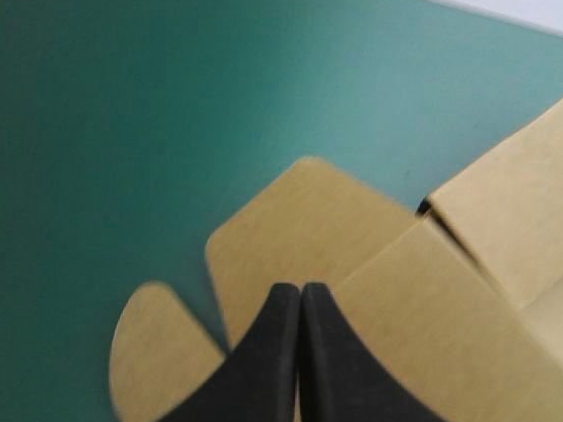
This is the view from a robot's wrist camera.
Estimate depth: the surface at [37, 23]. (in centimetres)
about 51.2 cm

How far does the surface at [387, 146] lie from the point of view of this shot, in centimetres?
about 46.2 cm

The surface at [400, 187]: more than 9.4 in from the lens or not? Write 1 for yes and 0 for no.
1

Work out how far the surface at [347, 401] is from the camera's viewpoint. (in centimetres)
about 7.3 cm

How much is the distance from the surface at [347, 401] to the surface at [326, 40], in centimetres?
about 47.4 cm

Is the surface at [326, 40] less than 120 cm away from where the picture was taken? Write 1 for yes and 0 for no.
1

